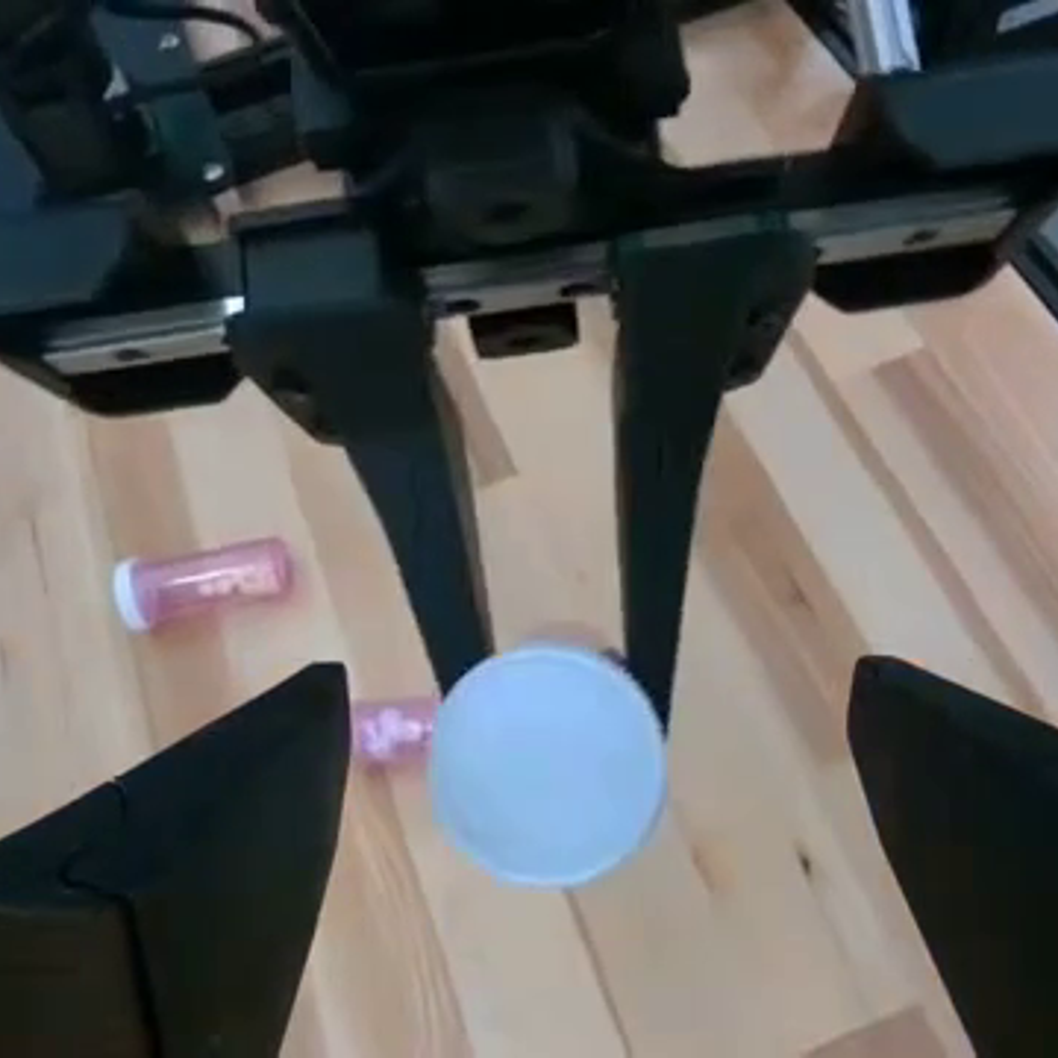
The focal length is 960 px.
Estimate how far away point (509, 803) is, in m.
0.101
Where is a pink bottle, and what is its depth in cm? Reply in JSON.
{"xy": [166, 589], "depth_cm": 36.3}
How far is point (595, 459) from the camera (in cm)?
38.6
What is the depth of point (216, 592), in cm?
36.7
